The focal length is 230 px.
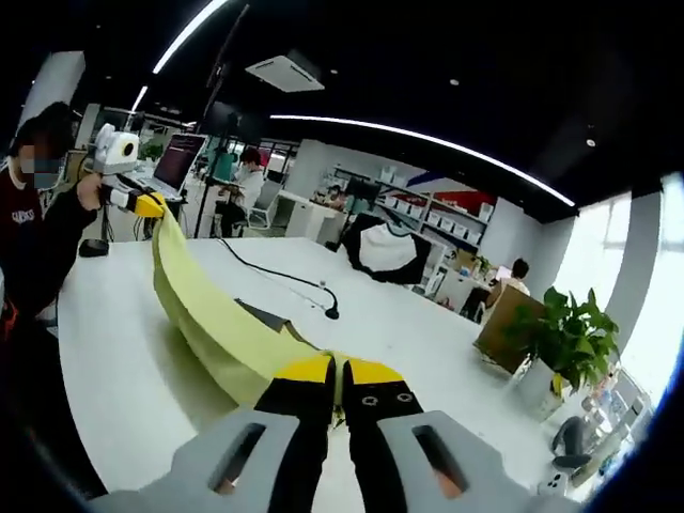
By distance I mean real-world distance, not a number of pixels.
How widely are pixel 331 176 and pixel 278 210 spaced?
228.5 cm

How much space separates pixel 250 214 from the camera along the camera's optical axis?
2540mm

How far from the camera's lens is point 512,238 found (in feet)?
12.791

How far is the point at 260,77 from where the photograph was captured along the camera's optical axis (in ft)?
8.272

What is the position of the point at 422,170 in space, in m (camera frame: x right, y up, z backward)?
(2.007, 2.063, -4.905)

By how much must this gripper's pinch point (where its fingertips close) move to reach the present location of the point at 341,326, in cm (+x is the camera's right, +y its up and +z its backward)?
(-0.7, -11.9, -41.0)

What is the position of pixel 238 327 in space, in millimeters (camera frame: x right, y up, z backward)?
(-69, -49, -139)

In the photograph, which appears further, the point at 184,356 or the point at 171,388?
the point at 184,356

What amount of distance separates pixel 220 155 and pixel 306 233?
6.927 feet

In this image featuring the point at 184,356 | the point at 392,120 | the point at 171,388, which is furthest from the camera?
the point at 392,120

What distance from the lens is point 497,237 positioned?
13.258 ft

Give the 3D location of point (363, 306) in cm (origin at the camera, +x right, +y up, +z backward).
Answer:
(7.7, -16.0, -70.0)

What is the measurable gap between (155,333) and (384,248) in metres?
1.063

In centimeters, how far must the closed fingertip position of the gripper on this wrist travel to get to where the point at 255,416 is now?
8.4

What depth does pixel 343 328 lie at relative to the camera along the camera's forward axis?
0.533 meters

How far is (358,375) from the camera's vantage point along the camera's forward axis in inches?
3.41

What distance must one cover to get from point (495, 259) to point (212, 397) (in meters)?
5.237

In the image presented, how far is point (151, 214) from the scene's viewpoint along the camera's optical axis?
0.760 feet

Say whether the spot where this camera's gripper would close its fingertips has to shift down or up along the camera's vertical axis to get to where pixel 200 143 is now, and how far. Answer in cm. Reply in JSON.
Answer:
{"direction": "up", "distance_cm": 46.2}

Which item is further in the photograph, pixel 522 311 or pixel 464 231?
pixel 464 231

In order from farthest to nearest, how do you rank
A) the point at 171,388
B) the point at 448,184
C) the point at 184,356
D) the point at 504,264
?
1. the point at 448,184
2. the point at 504,264
3. the point at 184,356
4. the point at 171,388

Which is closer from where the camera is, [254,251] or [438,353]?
[438,353]

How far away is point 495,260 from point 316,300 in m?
4.875

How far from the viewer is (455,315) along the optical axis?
0.912m

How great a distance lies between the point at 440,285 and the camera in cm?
255.2

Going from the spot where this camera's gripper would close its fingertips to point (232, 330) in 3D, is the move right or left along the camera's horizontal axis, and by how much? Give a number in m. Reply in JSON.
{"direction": "left", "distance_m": 0.084}

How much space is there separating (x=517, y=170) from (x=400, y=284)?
3267mm
